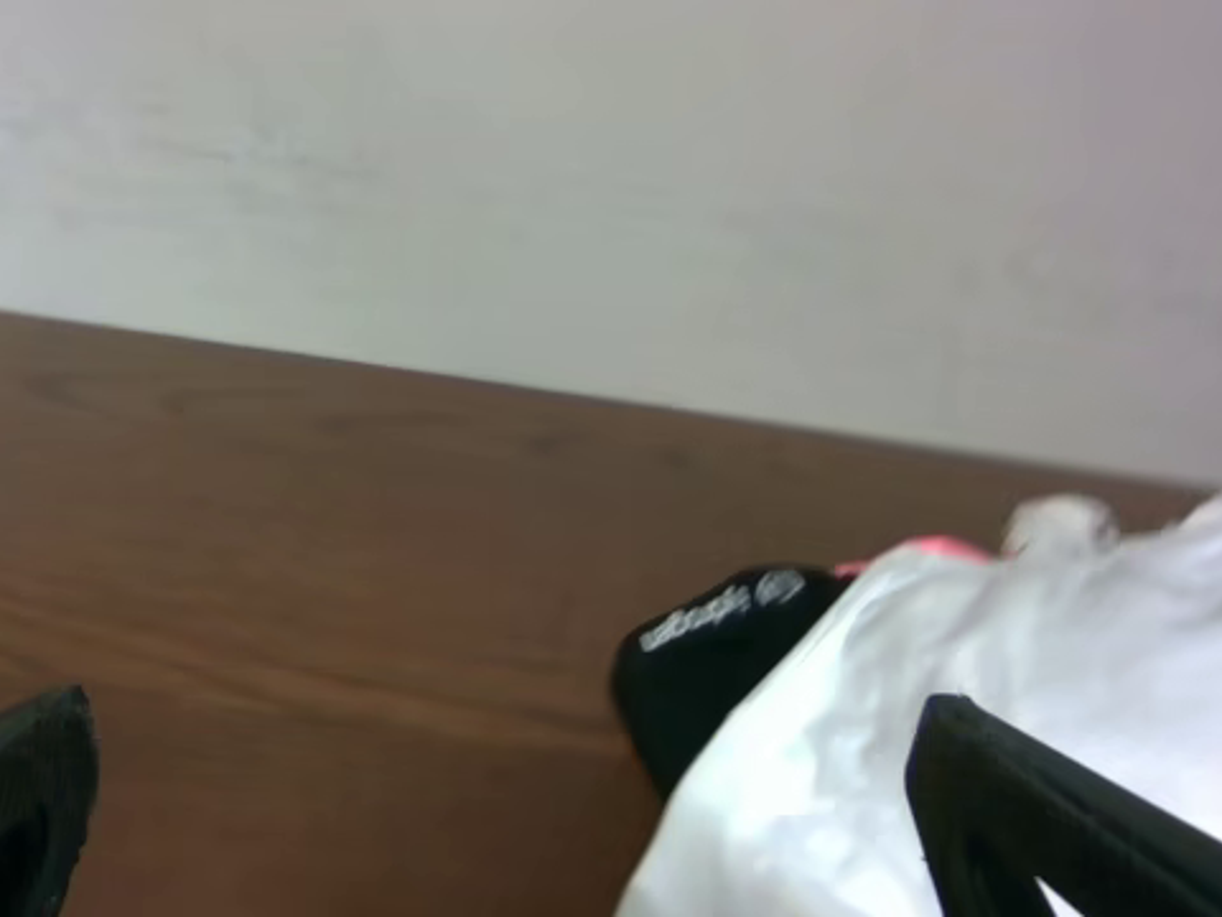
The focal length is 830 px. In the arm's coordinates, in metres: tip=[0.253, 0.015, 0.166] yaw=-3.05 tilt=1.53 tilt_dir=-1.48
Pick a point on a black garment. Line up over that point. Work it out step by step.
Black garment: at (703, 650)
Where the gripper would land: below the image
Gap right in the image: about 0.090 m
Gap up in the image: about 0.191 m
Image right, in the arm's axes = (cos(yaw), sin(yaw)) = (cos(-3.05), sin(-3.05)) = (-0.996, -0.091)
Image up, in the arm's axes = (-sin(yaw), cos(yaw)) = (0.091, -0.996)
Move = gap right * image right + gap up * image up = 0.090 * (-0.996, -0.091) + 0.191 * (0.091, -0.996) = (-0.072, -0.198) m
New position = tip + move = (0.253, 0.015) + (-0.072, -0.198) = (0.181, -0.183) m
Distance to move = sqrt((-0.072)^2 + (-0.198)^2) = 0.211 m
Lined up to begin with (within 0.02 m)? 0.211 >= 0.02, so no
